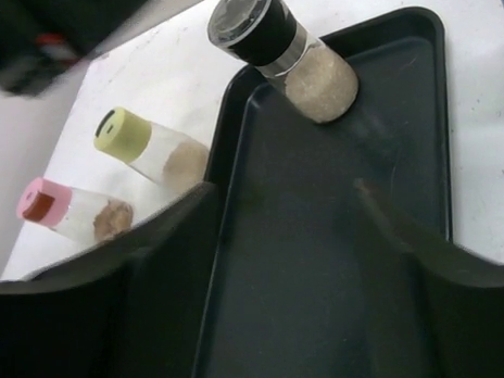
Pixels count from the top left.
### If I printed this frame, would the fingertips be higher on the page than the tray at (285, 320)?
yes

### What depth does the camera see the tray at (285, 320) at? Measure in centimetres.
32.6

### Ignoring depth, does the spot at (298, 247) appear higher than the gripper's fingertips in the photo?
no

